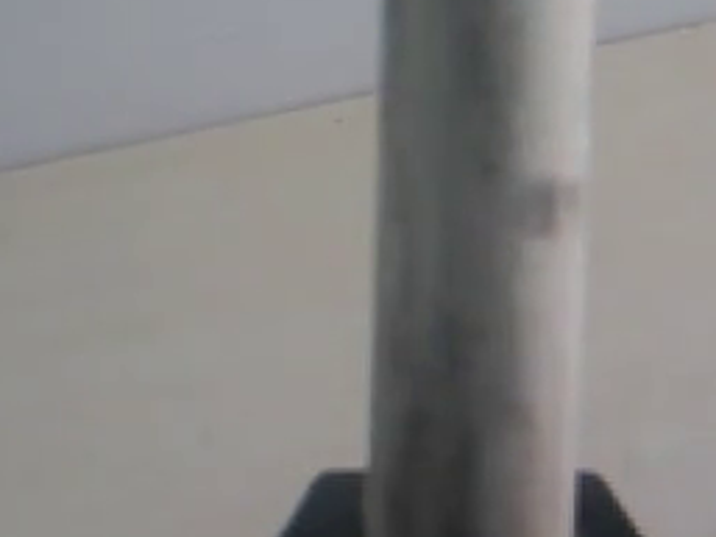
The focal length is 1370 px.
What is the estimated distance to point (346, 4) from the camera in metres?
0.58

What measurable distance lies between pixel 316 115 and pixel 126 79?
3.35 inches

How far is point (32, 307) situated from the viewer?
524 mm

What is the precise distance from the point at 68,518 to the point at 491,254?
398 mm

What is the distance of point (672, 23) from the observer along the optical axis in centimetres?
64.5

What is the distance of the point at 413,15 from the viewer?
3.11 inches

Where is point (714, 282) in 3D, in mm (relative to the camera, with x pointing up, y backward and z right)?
(-6, -527, 139)

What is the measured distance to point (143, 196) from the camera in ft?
1.86

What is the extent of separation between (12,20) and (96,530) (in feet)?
0.66

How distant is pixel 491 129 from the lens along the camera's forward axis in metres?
0.08

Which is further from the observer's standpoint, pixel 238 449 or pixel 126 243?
pixel 126 243

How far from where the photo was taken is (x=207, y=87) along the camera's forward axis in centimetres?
58.3

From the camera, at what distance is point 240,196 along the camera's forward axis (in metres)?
0.57

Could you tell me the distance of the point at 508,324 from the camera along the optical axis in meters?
0.08

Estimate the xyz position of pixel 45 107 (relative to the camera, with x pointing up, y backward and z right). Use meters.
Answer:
(0.066, -0.565, -0.126)

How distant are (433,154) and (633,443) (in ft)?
1.34

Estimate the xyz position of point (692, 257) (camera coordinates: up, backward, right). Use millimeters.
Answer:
(4, -537, 133)

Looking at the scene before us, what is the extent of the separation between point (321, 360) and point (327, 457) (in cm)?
4.4

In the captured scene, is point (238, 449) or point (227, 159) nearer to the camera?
point (238, 449)

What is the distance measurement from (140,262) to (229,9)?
110mm
